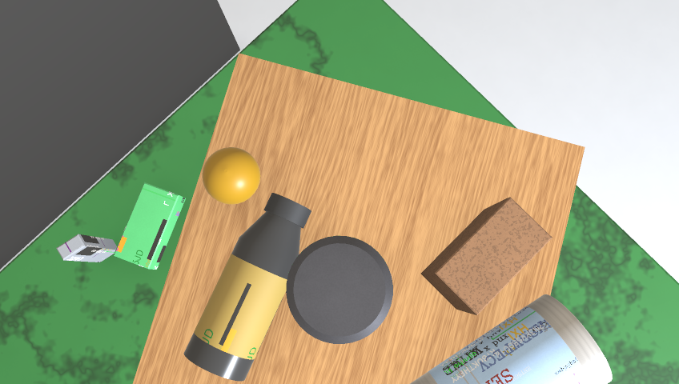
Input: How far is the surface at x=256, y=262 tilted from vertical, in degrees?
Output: 87
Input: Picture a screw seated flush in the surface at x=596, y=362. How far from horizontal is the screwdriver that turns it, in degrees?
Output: 71
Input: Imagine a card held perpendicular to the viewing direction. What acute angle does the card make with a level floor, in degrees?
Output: 8
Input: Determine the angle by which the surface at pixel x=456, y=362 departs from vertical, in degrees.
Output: 18
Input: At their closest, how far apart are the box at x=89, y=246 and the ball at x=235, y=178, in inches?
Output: 3.1
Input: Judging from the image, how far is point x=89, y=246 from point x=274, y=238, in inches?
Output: 4.6
